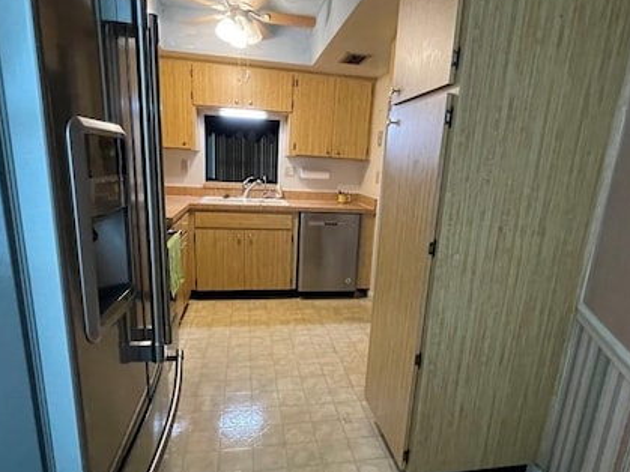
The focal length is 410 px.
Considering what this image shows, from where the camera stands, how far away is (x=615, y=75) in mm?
1496

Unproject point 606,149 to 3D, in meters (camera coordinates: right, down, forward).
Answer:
(1.08, -0.31, 1.54)

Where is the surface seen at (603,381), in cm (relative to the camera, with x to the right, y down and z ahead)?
(103, 52, 142)

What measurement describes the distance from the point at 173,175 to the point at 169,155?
0.67ft

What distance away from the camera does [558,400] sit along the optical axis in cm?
171

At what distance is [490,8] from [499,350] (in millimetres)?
1279

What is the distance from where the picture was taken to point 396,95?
2.04 meters

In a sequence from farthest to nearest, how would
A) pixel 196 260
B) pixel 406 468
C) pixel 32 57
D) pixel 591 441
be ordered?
pixel 196 260 > pixel 406 468 > pixel 591 441 > pixel 32 57

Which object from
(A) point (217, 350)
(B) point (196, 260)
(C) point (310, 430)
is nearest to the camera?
(C) point (310, 430)

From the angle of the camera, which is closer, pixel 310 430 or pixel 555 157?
pixel 555 157

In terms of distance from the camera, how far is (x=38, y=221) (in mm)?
678

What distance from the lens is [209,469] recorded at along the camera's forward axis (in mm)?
1847

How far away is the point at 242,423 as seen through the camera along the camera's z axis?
2194 millimetres

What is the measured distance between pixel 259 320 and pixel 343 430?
1627mm

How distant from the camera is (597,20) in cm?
146

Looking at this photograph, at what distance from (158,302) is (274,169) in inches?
144

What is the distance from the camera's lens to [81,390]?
76 cm

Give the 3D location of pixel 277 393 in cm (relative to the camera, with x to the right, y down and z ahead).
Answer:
(-23, 98, 250)

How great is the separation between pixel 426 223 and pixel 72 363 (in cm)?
128

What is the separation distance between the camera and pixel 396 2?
2.45 meters

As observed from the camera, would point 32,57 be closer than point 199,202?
Yes

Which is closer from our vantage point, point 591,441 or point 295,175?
point 591,441

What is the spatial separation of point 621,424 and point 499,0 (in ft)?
4.72
